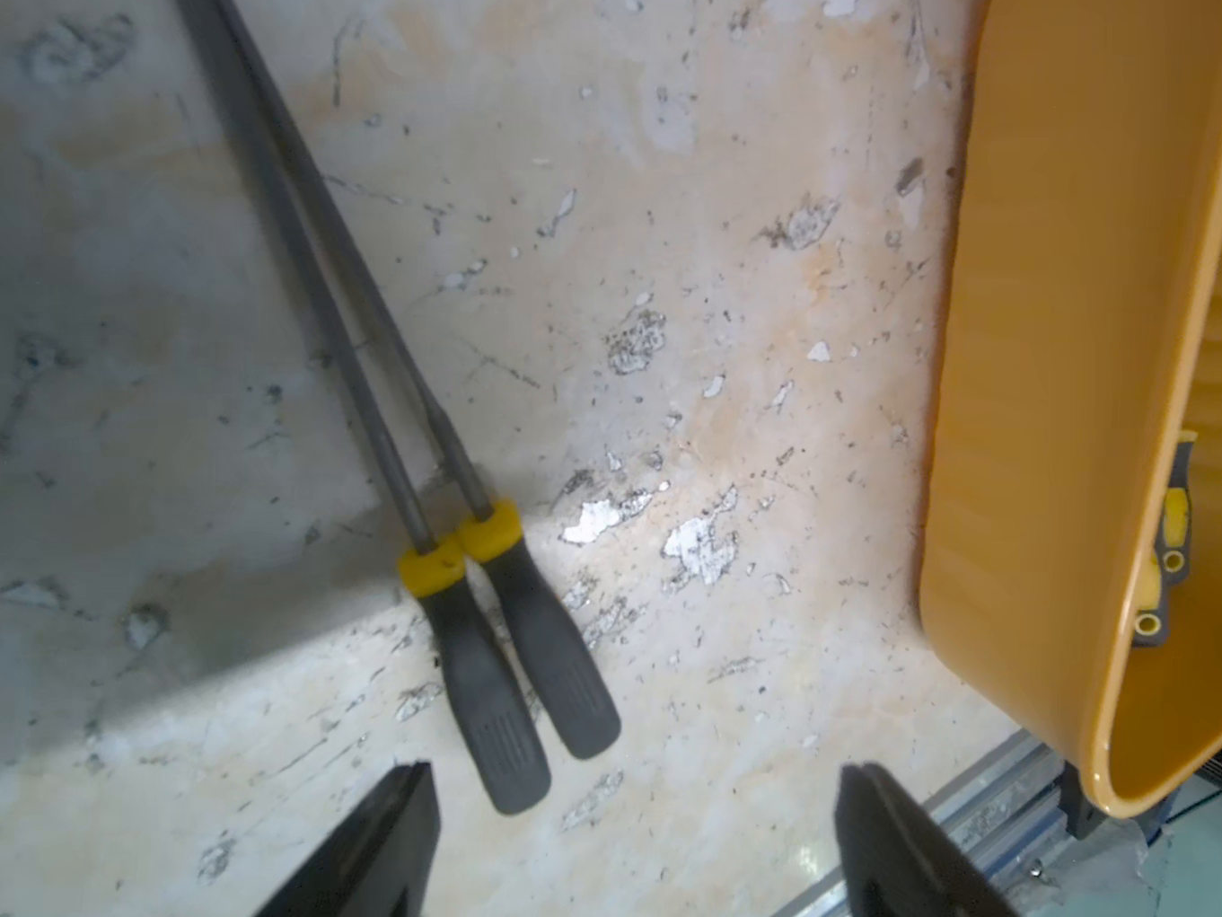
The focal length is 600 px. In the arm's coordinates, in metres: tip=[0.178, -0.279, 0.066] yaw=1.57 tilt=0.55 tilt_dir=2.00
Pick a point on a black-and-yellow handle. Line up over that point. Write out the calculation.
Black-and-yellow handle: pixel (558, 665)
Going straight down, the gripper lands at: (564, 668)
Error right in the picture ≈ -0.001 m
Error up in the picture ≈ 0.001 m
Picture right, in the arm's axes = (cos(yaw), sin(yaw)) = (cos(1.57), sin(1.57)) = (0.001, 1.000)
Picture up, in the arm's axes = (-sin(yaw), cos(yaw)) = (-1.000, 0.001)
Move = error right × picture right + error up × picture up = -0.001 × (0.001, 1.000) + 0.001 × (-1.000, 0.001) = (-0.001, -0.001) m
New position = tip + move = (0.178, -0.279) + (-0.001, -0.001) = (0.177, -0.280) m
Length of the move = √((-0.001)² + (-0.001)²) = 0.001 m
Lined up already (within 0.02 m)? 0.001 < 0.02, so yes
